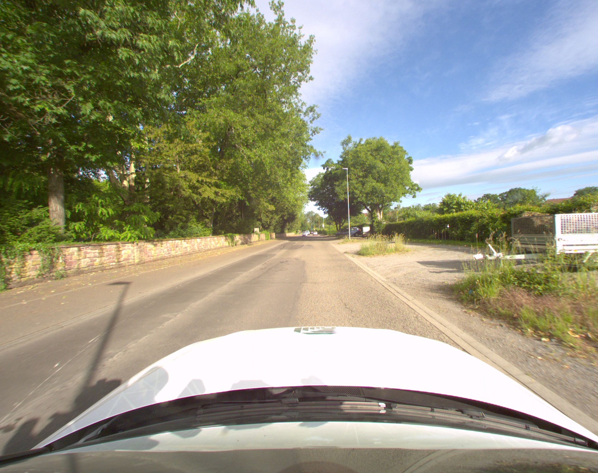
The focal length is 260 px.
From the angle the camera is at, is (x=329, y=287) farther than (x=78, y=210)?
No

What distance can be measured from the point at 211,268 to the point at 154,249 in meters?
6.15

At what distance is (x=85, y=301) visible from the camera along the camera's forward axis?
20.1 feet

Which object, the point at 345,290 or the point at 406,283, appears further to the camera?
the point at 406,283

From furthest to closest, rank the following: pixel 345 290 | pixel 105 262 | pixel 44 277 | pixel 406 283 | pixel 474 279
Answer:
pixel 105 262
pixel 44 277
pixel 406 283
pixel 345 290
pixel 474 279

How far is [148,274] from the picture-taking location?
10.1m

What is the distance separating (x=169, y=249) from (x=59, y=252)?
6936 mm

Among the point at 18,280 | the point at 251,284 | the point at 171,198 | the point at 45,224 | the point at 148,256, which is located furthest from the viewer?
the point at 171,198

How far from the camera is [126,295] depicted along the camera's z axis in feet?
21.2

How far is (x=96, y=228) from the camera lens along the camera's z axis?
1343cm

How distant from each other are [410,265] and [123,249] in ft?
42.0

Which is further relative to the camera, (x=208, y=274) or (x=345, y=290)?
(x=208, y=274)

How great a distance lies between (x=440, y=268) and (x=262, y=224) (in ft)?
146

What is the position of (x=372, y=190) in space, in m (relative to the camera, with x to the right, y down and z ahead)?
(8.96, -5.44, 30.52)

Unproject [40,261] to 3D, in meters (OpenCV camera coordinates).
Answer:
(-8.42, 0.80, 8.86)

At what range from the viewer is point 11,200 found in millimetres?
9788

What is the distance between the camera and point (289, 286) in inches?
282

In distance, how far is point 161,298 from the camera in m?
6.21

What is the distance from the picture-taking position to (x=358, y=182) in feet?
103

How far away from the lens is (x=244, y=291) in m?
6.69

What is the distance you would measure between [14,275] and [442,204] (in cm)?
2468

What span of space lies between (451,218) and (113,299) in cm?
1912

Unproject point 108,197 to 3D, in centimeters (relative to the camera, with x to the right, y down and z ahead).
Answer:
(-897, -185, 1256)
